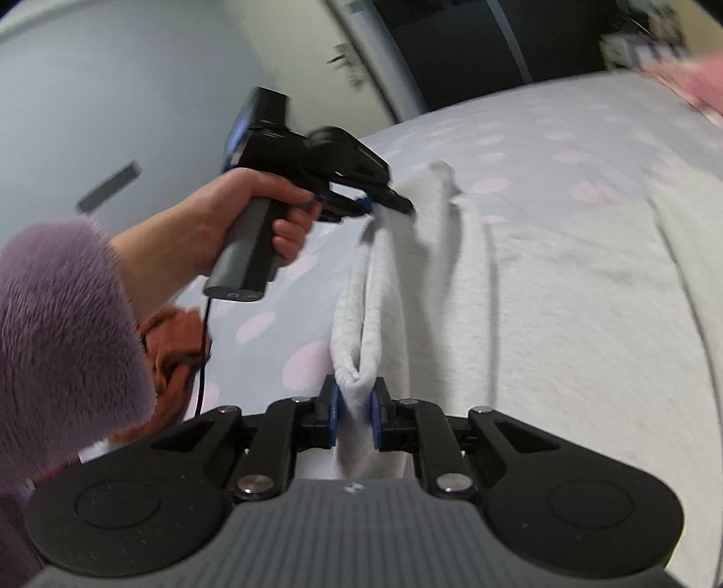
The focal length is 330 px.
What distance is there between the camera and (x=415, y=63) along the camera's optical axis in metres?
1.88

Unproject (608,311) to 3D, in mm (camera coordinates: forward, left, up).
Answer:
(230, -215, -6)

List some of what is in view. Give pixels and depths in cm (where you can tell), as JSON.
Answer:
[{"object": "orange cloth", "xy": [176, 334], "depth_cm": 51.9}, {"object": "cable", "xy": [203, 365]}, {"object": "purple fluffy sleeve", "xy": [59, 316]}, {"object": "white fleecy garment", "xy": [564, 294], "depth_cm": 27.1}]

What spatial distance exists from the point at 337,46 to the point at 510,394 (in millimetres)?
2421

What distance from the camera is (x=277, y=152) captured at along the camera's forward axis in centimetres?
26.3

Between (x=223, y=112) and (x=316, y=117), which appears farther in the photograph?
(x=316, y=117)

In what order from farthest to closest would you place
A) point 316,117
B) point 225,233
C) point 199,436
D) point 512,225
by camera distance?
point 316,117 > point 512,225 > point 225,233 > point 199,436

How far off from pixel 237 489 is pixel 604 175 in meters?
0.56

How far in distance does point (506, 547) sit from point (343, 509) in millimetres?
28

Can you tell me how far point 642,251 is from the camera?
249mm

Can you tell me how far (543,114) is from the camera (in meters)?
0.70

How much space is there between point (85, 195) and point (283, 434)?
181.9 centimetres

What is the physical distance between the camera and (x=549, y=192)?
418 millimetres

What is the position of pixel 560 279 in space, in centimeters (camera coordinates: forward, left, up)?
(28.7, -20.0, 2.5)

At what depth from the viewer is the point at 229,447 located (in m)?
0.08

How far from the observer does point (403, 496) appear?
0.176 ft

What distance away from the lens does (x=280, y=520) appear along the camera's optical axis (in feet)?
0.15
